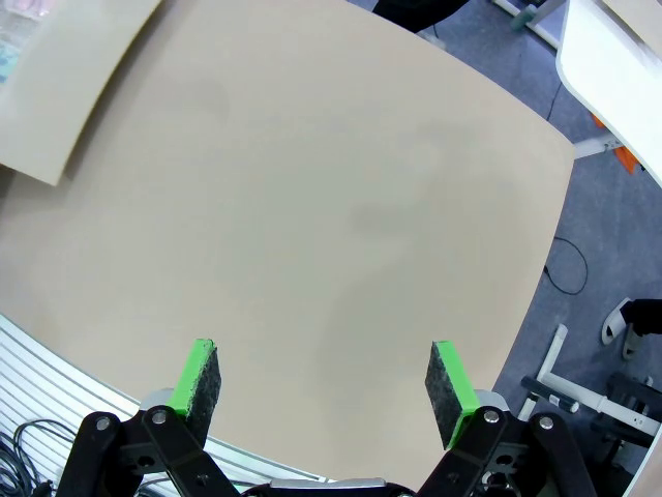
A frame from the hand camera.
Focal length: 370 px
how far past the surface at 371,244 is the surface at 522,386, depth-wise
(Unit: centimetres)
About 99.7 centimeters.
Between the surface at 168,162 and the bare tabletop seen at 340,206, what's the distance, in centimetres?
About 21.4 centimeters.
What depth does the camera see the bare tabletop seen at 340,206 at, in centimetres?
About 44.3 centimeters.
From where this photo was taken, how far away is the surface at 327,400, in centimetres?
About 44.6 centimeters.
